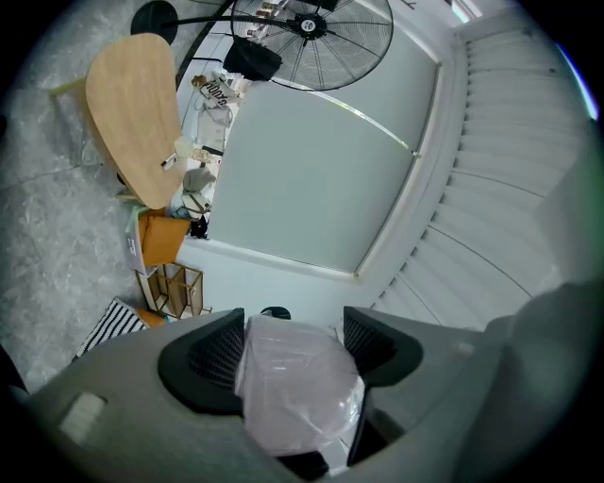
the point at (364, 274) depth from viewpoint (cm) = 181.9
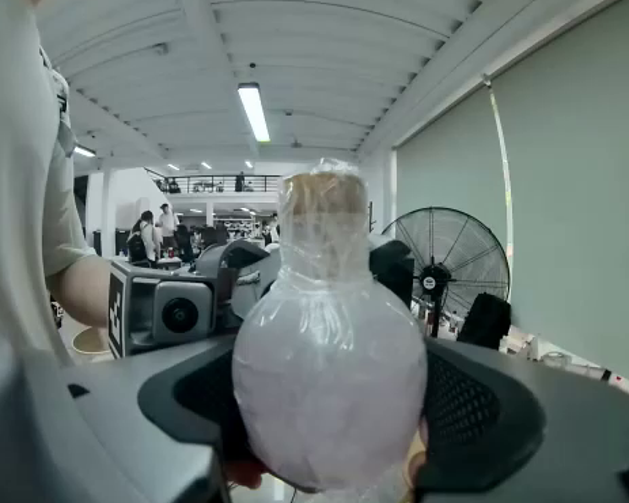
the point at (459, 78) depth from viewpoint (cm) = 113.5
